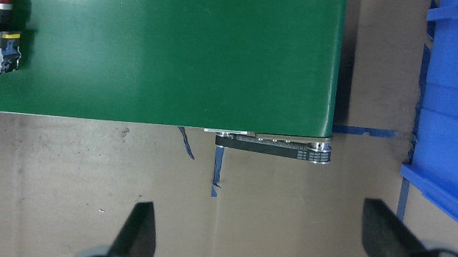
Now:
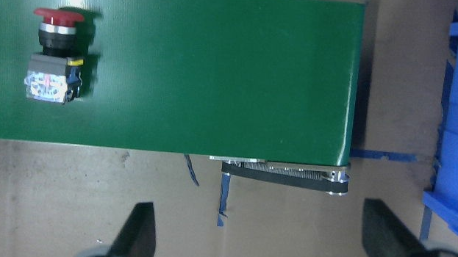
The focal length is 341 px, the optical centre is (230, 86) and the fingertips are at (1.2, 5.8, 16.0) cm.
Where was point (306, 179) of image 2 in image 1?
[292, 149]
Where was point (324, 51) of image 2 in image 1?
[309, 32]
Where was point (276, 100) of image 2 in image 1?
[263, 76]
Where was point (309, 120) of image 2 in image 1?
[295, 96]
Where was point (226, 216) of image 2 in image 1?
[220, 187]
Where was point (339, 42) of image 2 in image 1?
[323, 24]
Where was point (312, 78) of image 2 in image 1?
[298, 57]
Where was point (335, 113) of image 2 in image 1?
[319, 89]
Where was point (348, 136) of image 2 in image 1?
[331, 110]
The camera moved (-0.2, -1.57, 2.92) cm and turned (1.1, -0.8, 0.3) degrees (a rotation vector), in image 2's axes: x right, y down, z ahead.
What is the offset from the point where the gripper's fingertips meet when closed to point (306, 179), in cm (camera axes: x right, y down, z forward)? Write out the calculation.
Same point in image 1: (292, 149)
Lens distortion: small
With the camera's turn undone = (292, 149) rotated by (-1.1, 0.8, -0.3) degrees = (298, 156)
Disparity in y = 156 - 179 = -23 px
Pixels from centre = 156 - 86 = 70 px
Depth = (focal length · move down - pixels from centre · move ahead) / disparity = (341 · (-1.57) - 70 · 2.92) / (-23) = (-535.37 - 204.4) / (-23) = -739.77 / (-23) = 32.2 cm
Right of the camera = (x - centre x) · depth / focal length = (306 - 230) · 32.2 / 341 = 7.2 cm
Down from the camera = (y - centre y) · depth / focal length = (179 - 86) · 32.2 / 341 = 8.8 cm
From the fingertips = (right, down, depth) - fingertips = (7.2, 8.8, 32.2) - (1.2, 5.8, 16.0) = (6.0, 3.0, 16.2) cm
Between the fingers? no
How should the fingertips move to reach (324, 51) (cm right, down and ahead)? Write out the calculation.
Same point in image 1: (309, 32)
Lens distortion: small
With the camera's turn undone = (309, 32) rotated by (-1.1, 0.8, -0.3) degrees = (314, 38)
Disparity in y = 38 - 51 = -13 px
Pixels from centre = 38 - 86 = -48 px
Depth = (focal length · move down - pixels from centre · move ahead) / disparity = (341 · (-1.57) - (-48) · 2.92) / (-13) = (-535.37 - (-140.16)) / (-13) = -395.21 / (-13) = 30.4 cm
Right of the camera = (x - centre x) · depth / focal length = (324 - 230) · 30.4 / 341 = 8.4 cm
Down from the camera = (y - centre y) · depth / focal length = (51 - 86) · 30.4 / 341 = -3.1 cm
From the fingertips = (right, down, depth) - fingertips = (8.4, -3.1, 30.4) - (1.2, 5.8, 16.0) = (7.2, -8.9, 14.4) cm
Between the fingers? no
